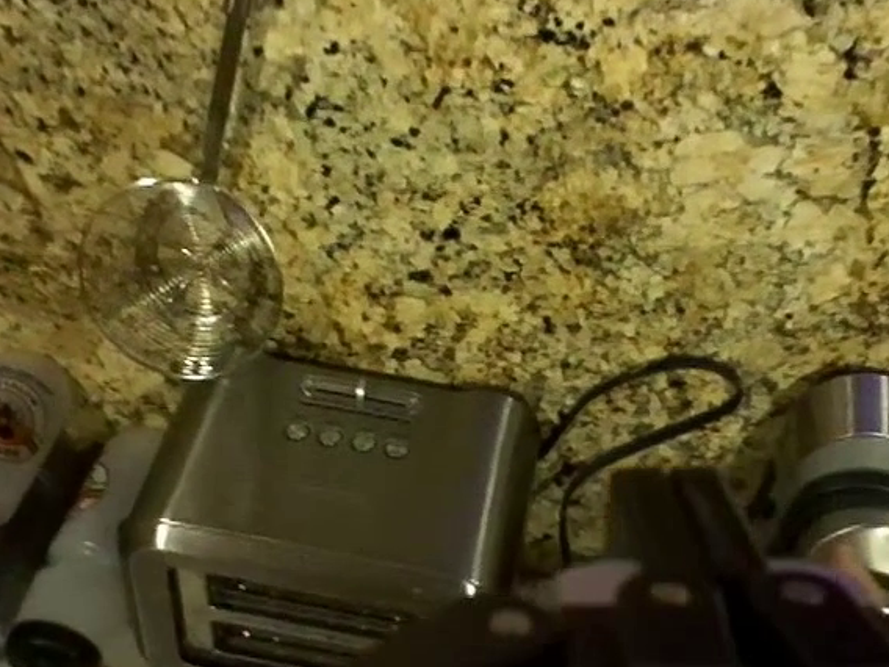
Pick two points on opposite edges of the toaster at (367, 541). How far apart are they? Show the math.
True size ≈ 25.6 cm
Endpoints: (135, 506), (514, 564)
Apparent size = √((514 − 135)² + (564 − 506)²) = 383 px
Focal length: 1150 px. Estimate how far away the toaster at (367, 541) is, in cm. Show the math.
Distance = focal length × true size / apparent size = 1150 × 25.6 / 383 = 76.9 cm
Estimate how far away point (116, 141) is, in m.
0.764
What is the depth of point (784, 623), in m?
0.124
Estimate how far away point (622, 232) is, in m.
0.753
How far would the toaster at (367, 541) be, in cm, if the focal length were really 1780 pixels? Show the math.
Distance = focal length × true size / apparent size = 1780 × 25.6 / 383 = 119.0 cm
